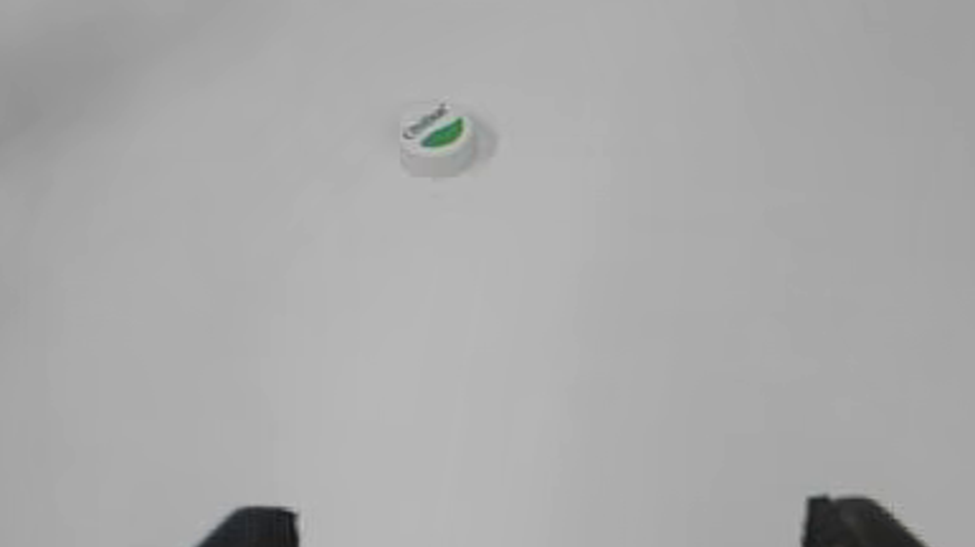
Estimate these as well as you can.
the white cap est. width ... 2.8 centimeters
